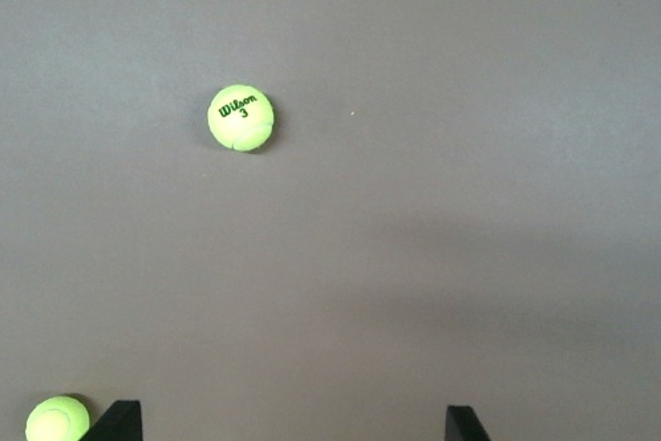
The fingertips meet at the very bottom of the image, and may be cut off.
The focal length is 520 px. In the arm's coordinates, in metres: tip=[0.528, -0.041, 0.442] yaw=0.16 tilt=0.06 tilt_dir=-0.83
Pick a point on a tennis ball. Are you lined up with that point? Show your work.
Tennis ball: at (240, 117)
Going straight down, the gripper lands at: (306, 241)
Gap right in the image ≈ -0.063 m
Gap up in the image ≈ 0.138 m
Image right, in the arm's axes = (cos(yaw), sin(yaw)) = (cos(0.16), sin(0.16)) = (0.987, 0.159)
Image up, in the arm's axes = (-sin(yaw), cos(yaw)) = (-0.159, 0.987)
Move = gap right · image right + gap up · image up = -0.063 · (0.987, 0.159) + 0.138 · (-0.159, 0.987) = (-0.084, 0.126) m
New position = tip + move = (0.528, -0.041) + (-0.084, 0.126) = (0.444, 0.085) m
Length of the move = √((-0.084)² + 0.126²) = 0.151 m
Lined up (within 0.02 m)? 0.151 ≥ 0.02, so no
